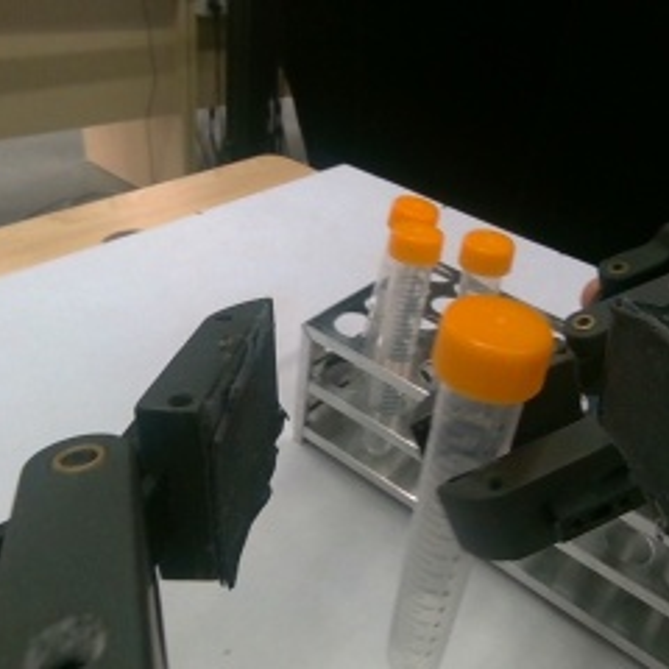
Query: Someone sharing the camera's viewpoint is told to glance toward the metal rack at (620, 578). With 12 o'clock straight ahead, should they glance nearer 3 o'clock or 9 o'clock?
Result: 3 o'clock
Query: Pushing the metal rack at (620, 578) from its right side in the image, would it travel toward the middle or the edge of the photo?
Result: the middle
Query: Sweeping sideways from the photo's centre, which direction gets you to the orange cap at (491, 349) before you hit the edge, left or right?
Result: right
